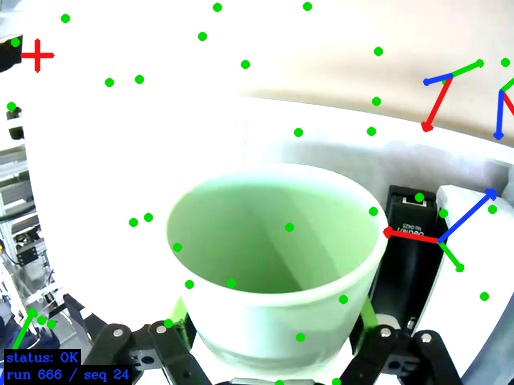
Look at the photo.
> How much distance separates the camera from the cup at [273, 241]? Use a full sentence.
From the viewpoint of this photo, the cup at [273, 241] is 0.136 m away.
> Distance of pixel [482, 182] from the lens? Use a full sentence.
Pixel [482, 182] appears at a camera distance of 0.152 m.
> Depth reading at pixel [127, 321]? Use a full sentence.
Seen from the camera, pixel [127, 321] lies at a depth of 0.416 m.
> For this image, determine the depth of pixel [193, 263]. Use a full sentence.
The estimated depth of pixel [193, 263] from the camera is 0.112 m.
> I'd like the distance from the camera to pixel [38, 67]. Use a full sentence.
The camera is separated from pixel [38, 67] by 0.341 m.
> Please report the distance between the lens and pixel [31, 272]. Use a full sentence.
Pixel [31, 272] sits 1.601 m from the camera.
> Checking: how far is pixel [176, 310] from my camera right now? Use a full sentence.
Judging by eye, pixel [176, 310] is 0.113 m from the camera.
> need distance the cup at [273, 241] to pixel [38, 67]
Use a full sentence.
The Euclidean distance from the cup at [273, 241] to pixel [38, 67] measures 0.478 m.
